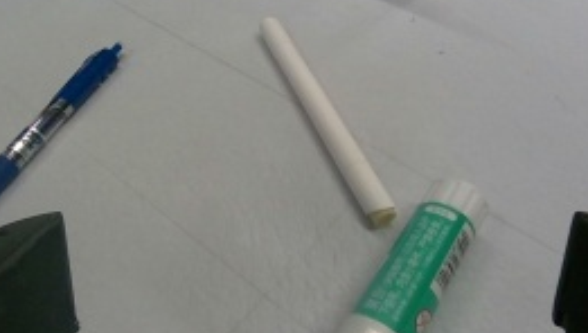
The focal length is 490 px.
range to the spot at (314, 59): 11.2 in
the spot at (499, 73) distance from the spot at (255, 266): 6.8 in
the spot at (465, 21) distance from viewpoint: 11.9 in
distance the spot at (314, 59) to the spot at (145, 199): 4.9 in
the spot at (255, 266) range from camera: 8.0 in
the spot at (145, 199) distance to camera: 8.9 in
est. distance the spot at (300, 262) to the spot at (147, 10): 8.0 in
